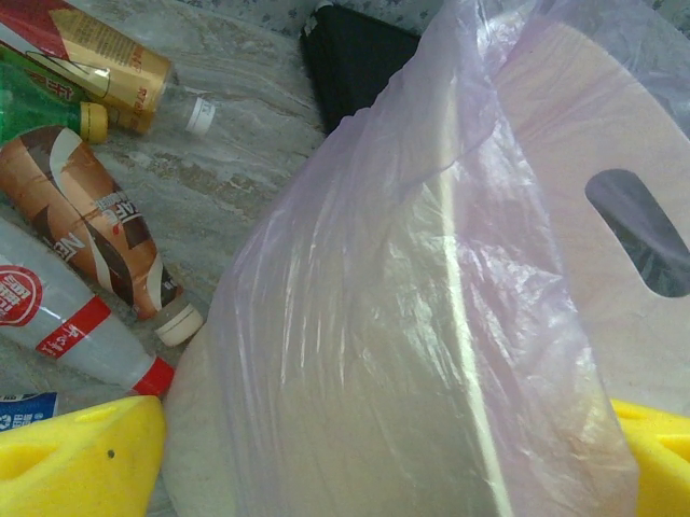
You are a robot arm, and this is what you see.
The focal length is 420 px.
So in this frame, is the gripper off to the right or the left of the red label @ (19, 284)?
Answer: right
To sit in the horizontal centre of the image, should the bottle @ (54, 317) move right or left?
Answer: right
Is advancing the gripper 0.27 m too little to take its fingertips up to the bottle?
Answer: no
